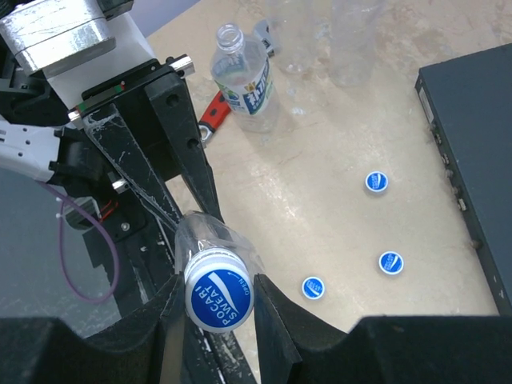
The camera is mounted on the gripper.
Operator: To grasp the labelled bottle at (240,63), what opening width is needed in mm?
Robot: 70
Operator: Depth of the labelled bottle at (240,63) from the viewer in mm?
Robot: 414
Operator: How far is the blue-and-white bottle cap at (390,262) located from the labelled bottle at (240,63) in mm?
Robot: 310
